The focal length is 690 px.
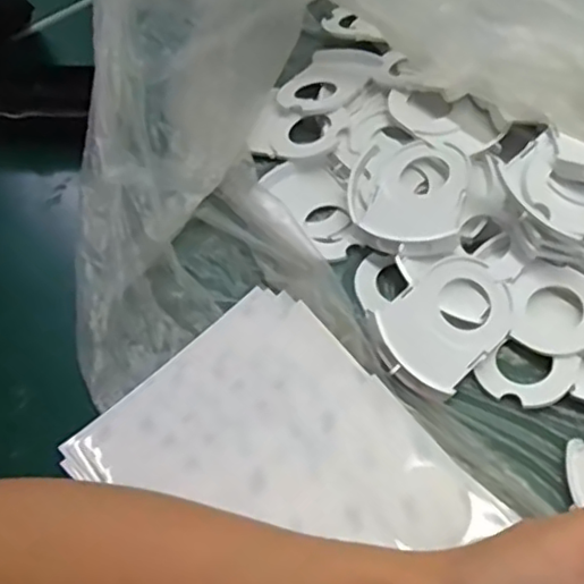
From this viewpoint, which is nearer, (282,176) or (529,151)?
(529,151)

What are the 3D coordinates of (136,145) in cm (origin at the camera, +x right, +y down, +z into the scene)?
(-9.2, -8.6, 41.6)

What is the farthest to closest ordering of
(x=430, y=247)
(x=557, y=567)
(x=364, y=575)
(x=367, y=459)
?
1. (x=430, y=247)
2. (x=367, y=459)
3. (x=364, y=575)
4. (x=557, y=567)

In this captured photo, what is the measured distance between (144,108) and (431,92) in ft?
0.59

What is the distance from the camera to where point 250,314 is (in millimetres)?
393

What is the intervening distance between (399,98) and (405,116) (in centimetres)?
1.6

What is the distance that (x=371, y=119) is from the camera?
455mm

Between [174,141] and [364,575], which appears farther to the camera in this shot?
[174,141]

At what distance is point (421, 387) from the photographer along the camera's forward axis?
361 millimetres

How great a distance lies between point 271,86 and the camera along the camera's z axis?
491 mm

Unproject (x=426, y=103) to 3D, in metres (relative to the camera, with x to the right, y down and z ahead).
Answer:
(0.088, -0.122, 0.449)

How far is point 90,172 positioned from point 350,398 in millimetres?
204

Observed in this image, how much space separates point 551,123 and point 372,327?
6.17 inches

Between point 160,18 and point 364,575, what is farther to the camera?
point 160,18

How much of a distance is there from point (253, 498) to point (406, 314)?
124mm

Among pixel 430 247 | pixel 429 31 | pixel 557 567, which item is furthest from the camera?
pixel 429 31

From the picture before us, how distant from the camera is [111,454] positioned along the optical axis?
1.165ft

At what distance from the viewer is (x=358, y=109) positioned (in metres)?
0.46

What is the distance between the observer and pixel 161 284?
0.40 meters

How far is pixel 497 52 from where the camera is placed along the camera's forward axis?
416 mm

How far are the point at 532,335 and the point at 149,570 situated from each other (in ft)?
0.75

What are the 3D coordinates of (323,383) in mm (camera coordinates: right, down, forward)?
(17, 48, 362)

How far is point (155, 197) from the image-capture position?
0.41m
